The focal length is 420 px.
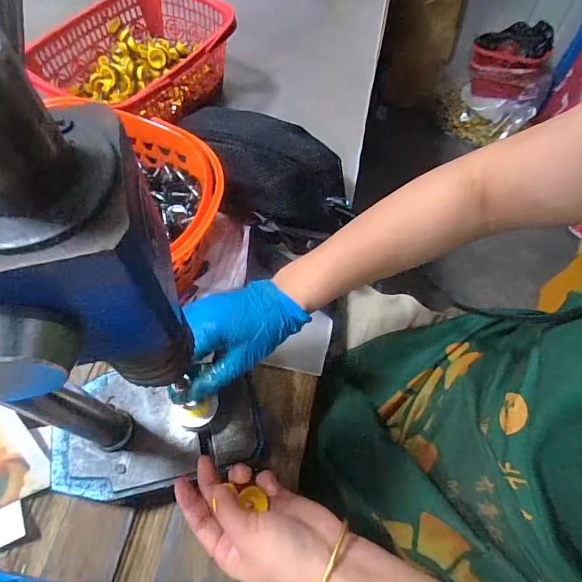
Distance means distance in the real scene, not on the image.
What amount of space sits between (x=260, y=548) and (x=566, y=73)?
1560 mm

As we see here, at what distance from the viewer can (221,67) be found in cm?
64.4

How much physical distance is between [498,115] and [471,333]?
4.061 ft

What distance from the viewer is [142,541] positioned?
403 millimetres

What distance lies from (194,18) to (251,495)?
0.67 metres

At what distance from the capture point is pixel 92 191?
0.422 feet

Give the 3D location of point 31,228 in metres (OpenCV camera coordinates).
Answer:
(-0.076, -0.018, 0.123)

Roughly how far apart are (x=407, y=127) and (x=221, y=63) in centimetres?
105.0

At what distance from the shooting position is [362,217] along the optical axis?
390mm

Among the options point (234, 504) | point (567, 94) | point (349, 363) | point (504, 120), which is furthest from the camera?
point (504, 120)

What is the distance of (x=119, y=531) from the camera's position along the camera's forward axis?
0.41 meters

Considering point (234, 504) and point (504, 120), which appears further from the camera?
point (504, 120)

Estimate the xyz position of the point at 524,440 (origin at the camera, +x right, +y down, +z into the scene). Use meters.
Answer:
(0.166, 0.107, 0.300)

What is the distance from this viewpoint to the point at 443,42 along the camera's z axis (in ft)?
4.45

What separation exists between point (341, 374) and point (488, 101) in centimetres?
128.2

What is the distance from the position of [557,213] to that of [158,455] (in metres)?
0.40

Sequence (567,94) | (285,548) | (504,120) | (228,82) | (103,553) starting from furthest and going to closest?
(504,120) → (567,94) → (228,82) → (103,553) → (285,548)

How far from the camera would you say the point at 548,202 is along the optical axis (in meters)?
0.32

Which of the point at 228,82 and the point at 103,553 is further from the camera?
the point at 228,82

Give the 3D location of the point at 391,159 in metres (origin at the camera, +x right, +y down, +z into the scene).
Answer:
(0.370, -0.483, 1.557)

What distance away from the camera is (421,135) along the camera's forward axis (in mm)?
1531

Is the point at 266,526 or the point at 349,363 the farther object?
the point at 349,363

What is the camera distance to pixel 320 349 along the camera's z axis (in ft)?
1.64
